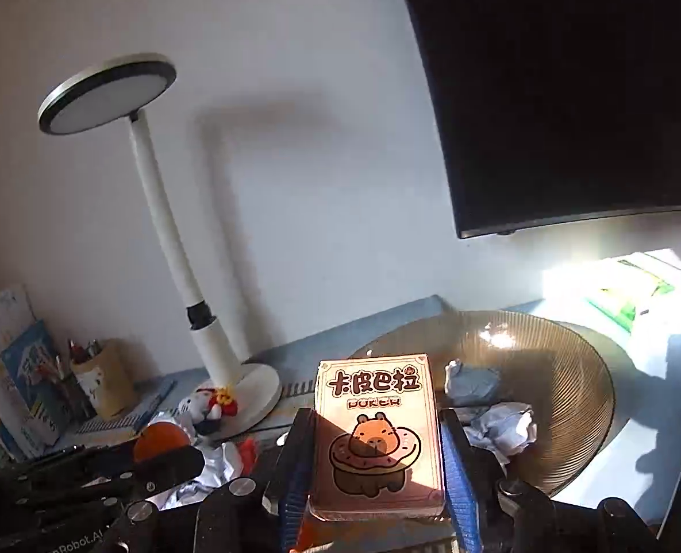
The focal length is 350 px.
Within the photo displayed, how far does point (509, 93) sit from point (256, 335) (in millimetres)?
500

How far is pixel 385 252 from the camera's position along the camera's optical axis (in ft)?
1.690

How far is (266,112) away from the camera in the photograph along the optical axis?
1.484ft

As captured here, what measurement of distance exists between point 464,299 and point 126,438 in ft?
1.942

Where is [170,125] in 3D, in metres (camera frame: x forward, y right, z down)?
(0.453, -0.253, -0.232)

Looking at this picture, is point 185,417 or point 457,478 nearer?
point 457,478

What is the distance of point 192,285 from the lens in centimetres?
45.7

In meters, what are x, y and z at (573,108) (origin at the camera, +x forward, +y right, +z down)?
(0.337, 0.278, -0.224)

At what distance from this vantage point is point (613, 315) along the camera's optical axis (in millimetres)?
403

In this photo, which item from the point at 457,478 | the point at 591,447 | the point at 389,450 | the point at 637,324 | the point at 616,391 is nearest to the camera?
the point at 457,478

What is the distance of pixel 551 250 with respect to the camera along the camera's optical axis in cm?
50.5

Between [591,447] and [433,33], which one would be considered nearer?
[591,447]

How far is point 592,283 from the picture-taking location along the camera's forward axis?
0.457 m

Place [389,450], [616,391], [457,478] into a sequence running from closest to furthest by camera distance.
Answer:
1. [457,478]
2. [389,450]
3. [616,391]

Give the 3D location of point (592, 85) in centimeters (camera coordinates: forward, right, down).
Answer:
(32.4, 31.0, -26.6)

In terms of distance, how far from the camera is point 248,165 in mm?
475

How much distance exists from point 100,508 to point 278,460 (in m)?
0.094

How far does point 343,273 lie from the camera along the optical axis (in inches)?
20.69

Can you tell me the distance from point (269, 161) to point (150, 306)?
0.310 meters

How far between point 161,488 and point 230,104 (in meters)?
0.471

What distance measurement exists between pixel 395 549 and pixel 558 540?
0.782ft

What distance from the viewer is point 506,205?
383 millimetres

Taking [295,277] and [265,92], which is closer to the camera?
[265,92]
